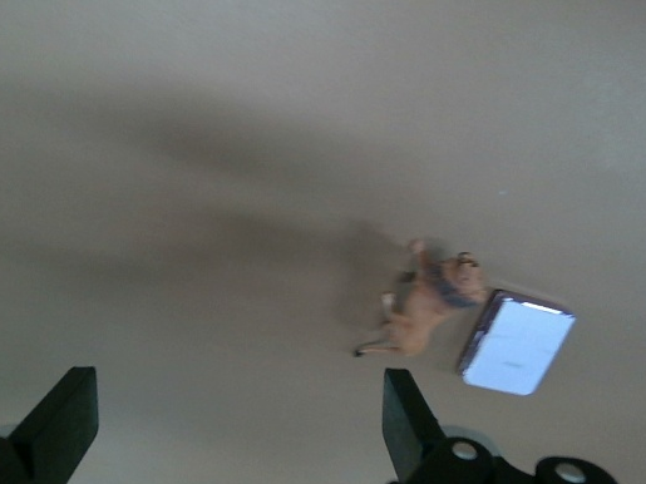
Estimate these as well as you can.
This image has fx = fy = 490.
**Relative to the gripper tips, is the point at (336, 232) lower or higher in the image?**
higher

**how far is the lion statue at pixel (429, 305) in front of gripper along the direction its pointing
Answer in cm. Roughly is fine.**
18

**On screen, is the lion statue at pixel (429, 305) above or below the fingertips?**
above

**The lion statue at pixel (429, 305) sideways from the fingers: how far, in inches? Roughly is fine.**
right: 5

